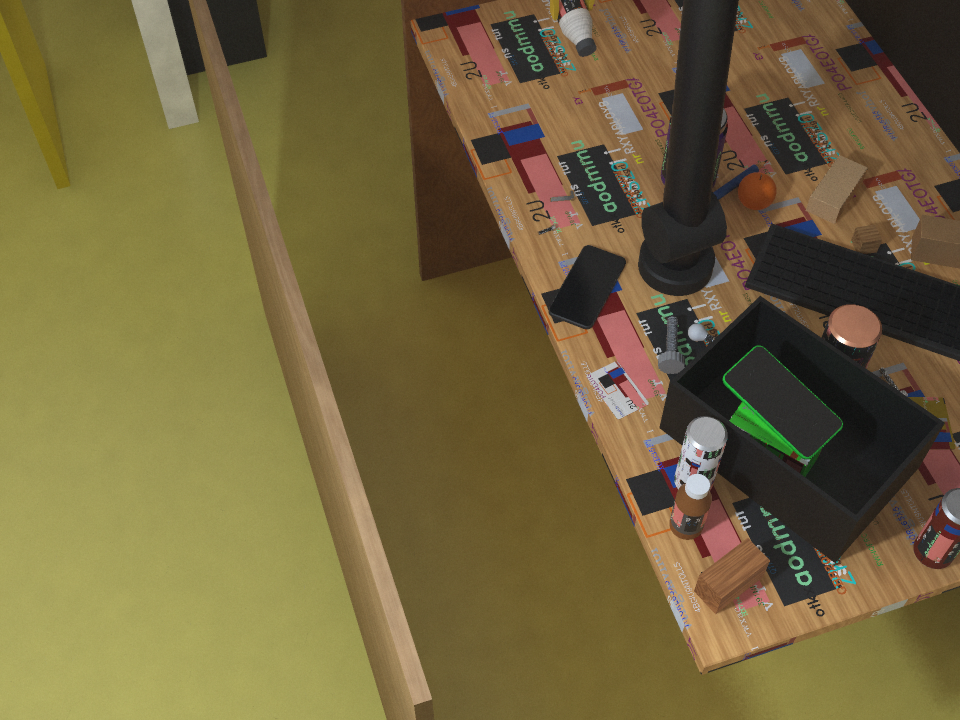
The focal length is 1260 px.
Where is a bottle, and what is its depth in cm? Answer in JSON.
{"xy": [691, 507], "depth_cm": 161.5}
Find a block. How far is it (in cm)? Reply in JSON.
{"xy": [731, 575], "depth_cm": 159.9}
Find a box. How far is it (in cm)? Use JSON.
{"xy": [836, 189], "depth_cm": 198.4}
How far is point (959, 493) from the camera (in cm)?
157.1
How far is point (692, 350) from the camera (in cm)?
185.6
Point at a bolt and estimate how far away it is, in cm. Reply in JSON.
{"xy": [671, 354], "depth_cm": 180.7}
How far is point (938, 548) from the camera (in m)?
1.61
